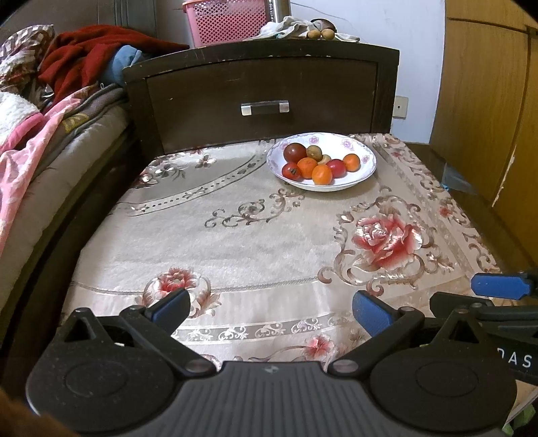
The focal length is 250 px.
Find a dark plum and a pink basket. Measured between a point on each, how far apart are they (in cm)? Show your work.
Dark plum: at (295, 152), depth: about 38.7 cm
Pink basket: at (225, 22), depth: about 44.6 cm
Gap across the image: about 41.8 cm
Depth gap = 44.6 - 38.7 = 5.9 cm
Straight-line distance = sqrt(gap across the image^2 + depth gap^2) = sqrt(41.8^2 + 5.9^2) = 42.2 cm
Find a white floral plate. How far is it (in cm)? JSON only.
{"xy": [364, 153], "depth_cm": 39.5}
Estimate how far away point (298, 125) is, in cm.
46.5
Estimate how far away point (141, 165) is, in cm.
47.8
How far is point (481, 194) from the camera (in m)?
0.61
